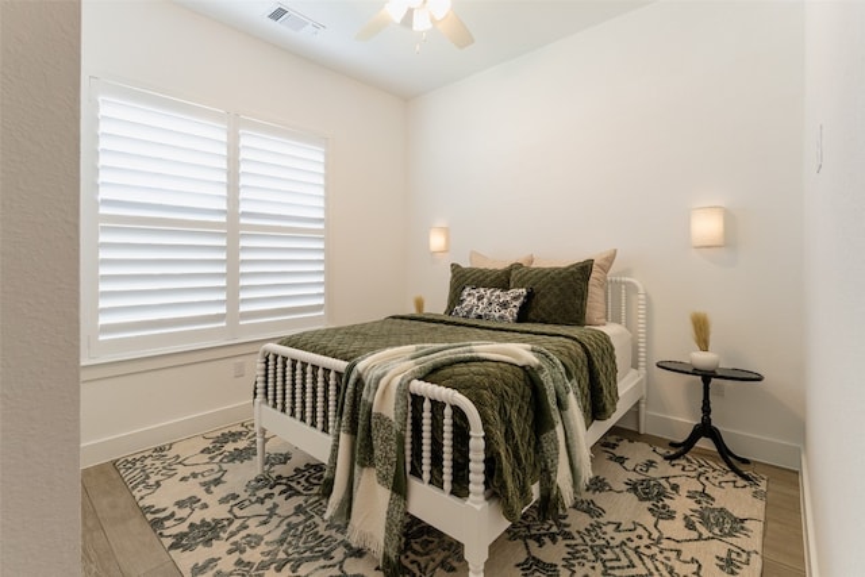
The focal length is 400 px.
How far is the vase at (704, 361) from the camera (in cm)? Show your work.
Edge pixels: (689, 361), (719, 361)
Actual span: about 17.7 cm
Span in pixels = 719 - 689 = 30 px
Depth = focal length * actual span / span in pixels = 400 * 17.7 / 30 = 236.0 cm
